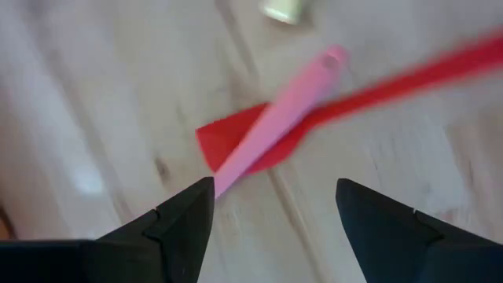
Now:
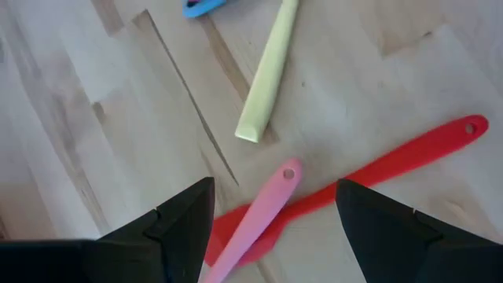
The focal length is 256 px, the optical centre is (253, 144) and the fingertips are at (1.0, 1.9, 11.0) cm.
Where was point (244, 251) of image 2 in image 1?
[254, 158]
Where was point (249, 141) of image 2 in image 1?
[280, 22]
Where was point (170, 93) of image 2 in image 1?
out of view
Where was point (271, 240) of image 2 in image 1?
[288, 148]
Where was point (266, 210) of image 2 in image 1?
[290, 108]
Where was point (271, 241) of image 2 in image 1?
[288, 150]
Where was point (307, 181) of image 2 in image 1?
[344, 80]
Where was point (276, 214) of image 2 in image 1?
[302, 114]
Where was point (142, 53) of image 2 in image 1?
out of view
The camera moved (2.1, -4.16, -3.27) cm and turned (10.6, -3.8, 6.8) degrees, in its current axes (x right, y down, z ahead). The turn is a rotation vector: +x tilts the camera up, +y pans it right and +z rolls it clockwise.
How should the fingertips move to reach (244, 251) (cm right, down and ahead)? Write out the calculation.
Match in image 1: (254, 158)
Lens distortion: small
Corrected for the turn = (254, 158) rotated by (-10.6, 3.8, -6.8) degrees = (276, 205)
Parallax in y = 205 - 251 = -46 px
Pixels from centre = 205 - 144 = 61 px
Depth = (focal length * move down - pixels from centre * move ahead) / parallax = (256 * (-4.16) - 61 * (-3.27)) / (-46) = (-1064.96 - (-199.47)) / (-46) = -865.49 / (-46) = 18.8 cm
Right of the camera = (x - centre x) * depth / focal length = (244 - 253) * 18.8 / 256 = -0.7 cm
Down from the camera = (y - centre y) * depth / focal length = (251 - 144) * 18.8 / 256 = 7.9 cm
From the fingertips = (right, down, depth) - fingertips = (-0.7, 7.9, 18.8) - (1.0, 1.9, 11.0) = (-1.7, 6.0, 7.8) cm
Between the fingers? no
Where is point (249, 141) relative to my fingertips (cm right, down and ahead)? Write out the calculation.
Match in image 1: (280, 22)
Lens distortion: small
Corrected for the turn = (280, 22) rotated by (-10.6, 3.8, -6.8) degrees = (284, 72)
Parallax in y = 72 - 141 = -69 px
Pixels from centre = 72 - 144 = -72 px
Depth = (focal length * move down - pixels from centre * move ahead) / parallax = (256 * (-4.16) - (-72) * (-3.27)) / (-69) = (-1064.96 - 235.44) / (-69) = -1300.4 / (-69) = 18.8 cm
Right of the camera = (x - centre x) * depth / focal length = (249 - 253) * 18.8 / 256 = -0.3 cm
Down from the camera = (y - centre y) * depth / focal length = (141 - 144) * 18.8 / 256 = -0.2 cm
From the fingertips = (right, down, depth) - fingertips = (-0.3, -0.2, 18.8) - (1.0, 1.9, 11.0) = (-1.3, -2.1, 7.8) cm
Between the fingers? no
